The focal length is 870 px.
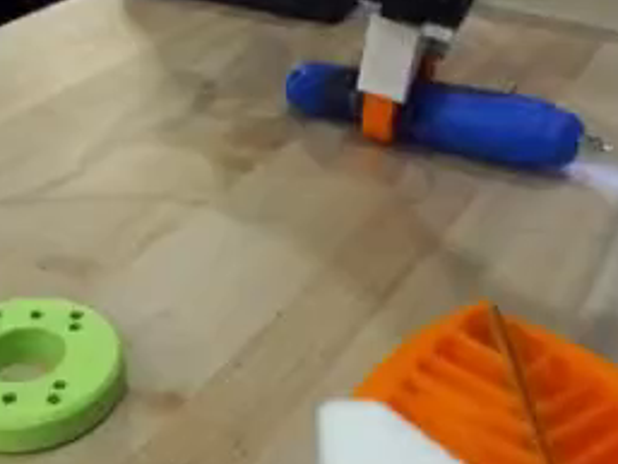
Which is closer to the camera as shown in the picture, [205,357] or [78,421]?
[78,421]

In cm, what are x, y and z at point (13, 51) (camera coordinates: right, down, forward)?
(-24.6, -14.9, 73.6)

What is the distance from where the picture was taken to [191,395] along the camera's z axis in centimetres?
40.5

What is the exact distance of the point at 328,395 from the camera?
1.344 ft

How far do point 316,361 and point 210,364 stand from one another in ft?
0.171

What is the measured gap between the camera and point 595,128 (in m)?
0.662

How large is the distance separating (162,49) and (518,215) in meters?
0.355

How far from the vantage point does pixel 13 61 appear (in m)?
0.717

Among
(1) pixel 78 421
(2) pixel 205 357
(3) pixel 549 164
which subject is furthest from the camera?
(3) pixel 549 164

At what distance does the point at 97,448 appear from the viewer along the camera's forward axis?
374 millimetres

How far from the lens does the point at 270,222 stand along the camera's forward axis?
0.534 meters

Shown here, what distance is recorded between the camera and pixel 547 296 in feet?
1.583

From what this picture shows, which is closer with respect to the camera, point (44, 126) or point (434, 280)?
point (434, 280)

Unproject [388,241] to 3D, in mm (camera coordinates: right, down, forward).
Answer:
(47, 6, 522)

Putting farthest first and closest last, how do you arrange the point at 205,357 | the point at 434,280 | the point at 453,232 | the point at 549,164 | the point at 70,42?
the point at 70,42 → the point at 549,164 → the point at 453,232 → the point at 434,280 → the point at 205,357

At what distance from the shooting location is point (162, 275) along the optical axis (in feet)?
1.584

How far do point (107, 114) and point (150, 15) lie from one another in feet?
0.675

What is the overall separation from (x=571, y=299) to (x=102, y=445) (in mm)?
263

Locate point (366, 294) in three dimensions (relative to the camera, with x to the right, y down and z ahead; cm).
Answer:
(3.1, 3.4, 47.7)

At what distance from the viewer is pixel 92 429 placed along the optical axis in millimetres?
382

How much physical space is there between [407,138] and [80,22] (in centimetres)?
34.4

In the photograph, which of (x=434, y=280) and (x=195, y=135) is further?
(x=195, y=135)

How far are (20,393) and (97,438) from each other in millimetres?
39
